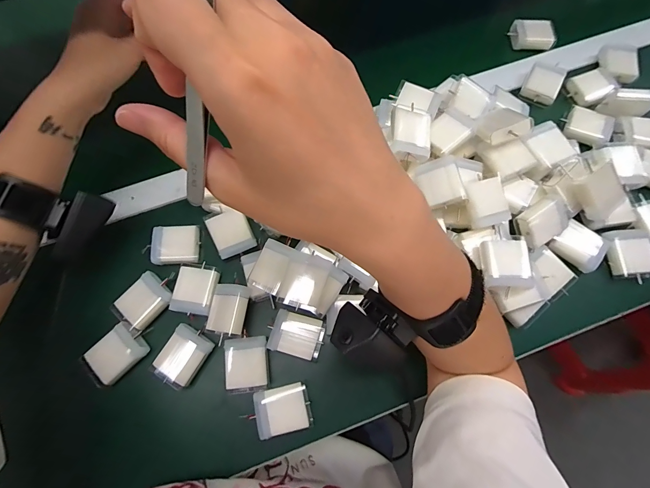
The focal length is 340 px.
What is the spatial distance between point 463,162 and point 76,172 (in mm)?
488

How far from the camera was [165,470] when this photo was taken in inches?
13.43

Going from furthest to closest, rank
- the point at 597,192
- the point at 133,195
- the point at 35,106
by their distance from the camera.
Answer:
the point at 133,195 > the point at 597,192 > the point at 35,106

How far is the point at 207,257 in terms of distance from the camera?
0.375 m

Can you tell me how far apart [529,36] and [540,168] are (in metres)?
0.238

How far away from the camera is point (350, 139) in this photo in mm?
132

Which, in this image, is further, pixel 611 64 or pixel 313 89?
pixel 611 64

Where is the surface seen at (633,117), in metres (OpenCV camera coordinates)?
(0.373, -0.154, 0.407)

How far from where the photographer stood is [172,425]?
1.170ft

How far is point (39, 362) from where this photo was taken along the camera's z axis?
12.19 inches

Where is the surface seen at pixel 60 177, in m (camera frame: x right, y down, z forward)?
(-0.254, -0.064, 0.323)

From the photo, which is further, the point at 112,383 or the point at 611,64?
the point at 611,64

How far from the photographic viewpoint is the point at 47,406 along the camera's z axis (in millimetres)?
308

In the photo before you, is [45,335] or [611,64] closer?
[45,335]

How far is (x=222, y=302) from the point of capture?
343 mm

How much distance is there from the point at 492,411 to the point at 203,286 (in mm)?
281

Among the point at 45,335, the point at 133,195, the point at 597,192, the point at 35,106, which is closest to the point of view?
the point at 35,106

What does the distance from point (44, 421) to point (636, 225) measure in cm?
63.1

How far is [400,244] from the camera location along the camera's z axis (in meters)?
0.155

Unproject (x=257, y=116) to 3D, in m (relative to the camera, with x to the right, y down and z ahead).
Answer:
(-0.023, -0.043, 0.113)

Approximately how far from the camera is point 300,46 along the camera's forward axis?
119 millimetres

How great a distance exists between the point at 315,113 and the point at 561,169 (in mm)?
357

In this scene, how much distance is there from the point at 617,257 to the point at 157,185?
20.71 inches
